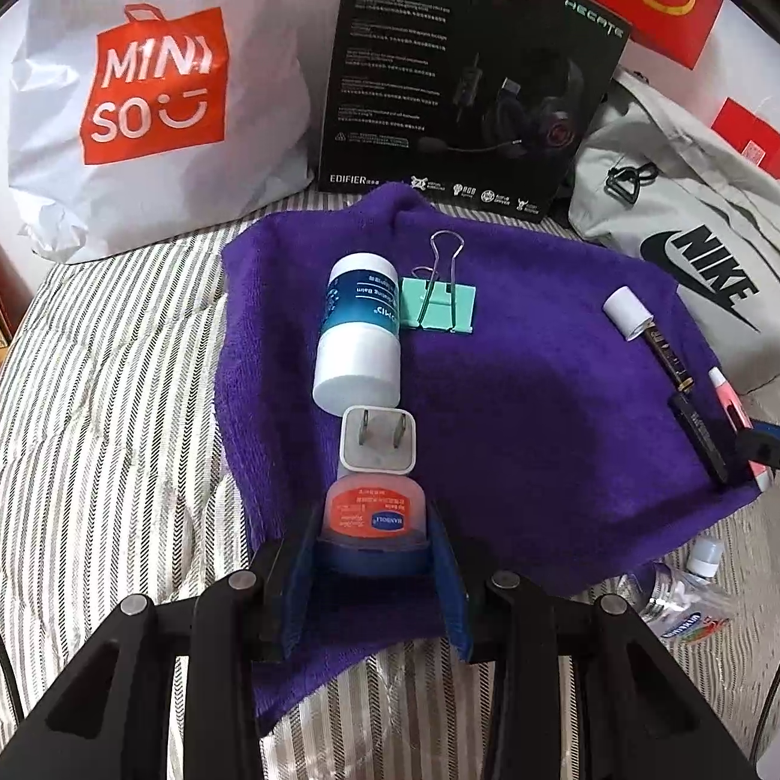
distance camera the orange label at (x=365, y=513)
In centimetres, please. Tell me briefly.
About 10.9 cm from the camera.
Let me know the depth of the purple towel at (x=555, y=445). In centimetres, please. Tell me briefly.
I'd estimate 17.4 cm.
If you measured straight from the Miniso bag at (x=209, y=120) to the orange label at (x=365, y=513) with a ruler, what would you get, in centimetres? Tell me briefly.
I get 20.5 cm.
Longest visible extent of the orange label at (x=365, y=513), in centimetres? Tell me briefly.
I'd put the orange label at (x=365, y=513) at 2.4 cm.
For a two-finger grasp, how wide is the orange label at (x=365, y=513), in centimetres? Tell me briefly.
About 1.5 cm.
